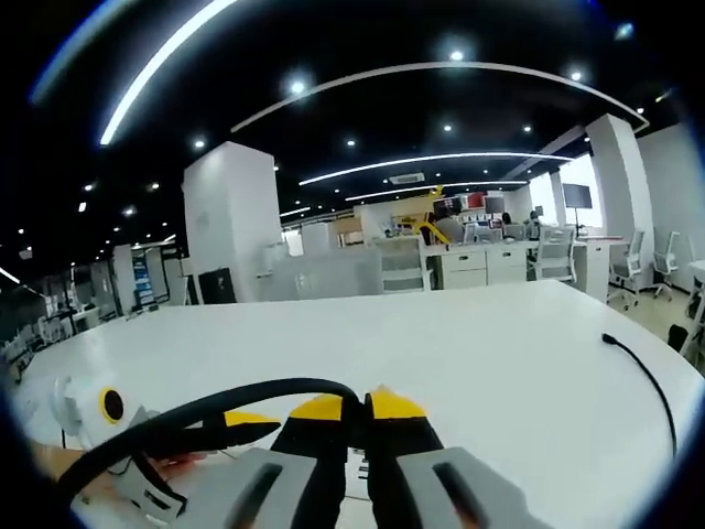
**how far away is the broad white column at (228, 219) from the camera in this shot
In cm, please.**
243 cm

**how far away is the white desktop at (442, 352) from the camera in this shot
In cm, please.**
33 cm

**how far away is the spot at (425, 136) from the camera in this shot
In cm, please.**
359 cm

